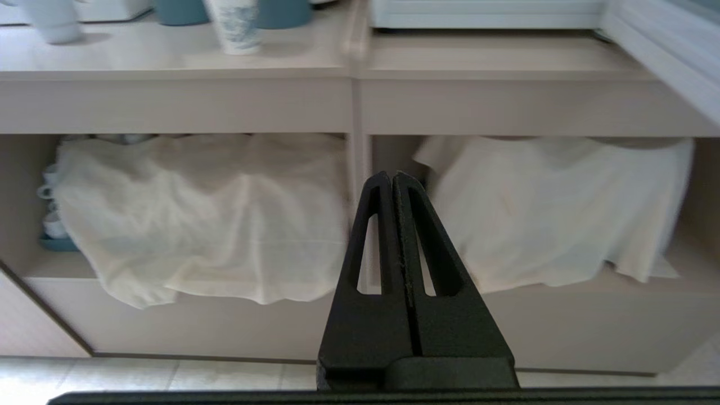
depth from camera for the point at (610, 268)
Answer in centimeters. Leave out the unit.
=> 83.7
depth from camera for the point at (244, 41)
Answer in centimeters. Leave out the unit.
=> 53.3
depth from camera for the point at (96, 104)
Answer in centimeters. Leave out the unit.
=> 55.2
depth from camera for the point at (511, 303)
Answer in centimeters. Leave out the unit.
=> 83.3
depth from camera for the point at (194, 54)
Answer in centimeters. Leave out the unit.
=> 55.4
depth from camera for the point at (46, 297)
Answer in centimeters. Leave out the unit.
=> 90.5
